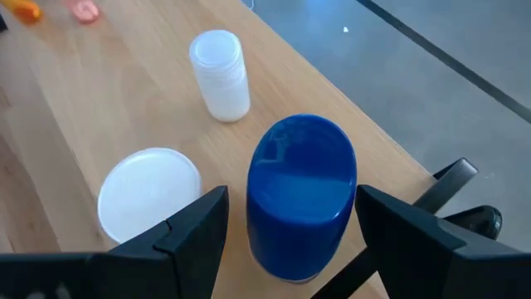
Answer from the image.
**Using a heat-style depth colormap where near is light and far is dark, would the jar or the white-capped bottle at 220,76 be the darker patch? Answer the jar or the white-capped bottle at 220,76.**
The white-capped bottle

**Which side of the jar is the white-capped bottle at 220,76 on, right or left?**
Left

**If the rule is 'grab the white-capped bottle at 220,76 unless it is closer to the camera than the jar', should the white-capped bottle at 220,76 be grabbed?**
Yes

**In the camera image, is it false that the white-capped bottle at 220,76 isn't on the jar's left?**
Yes

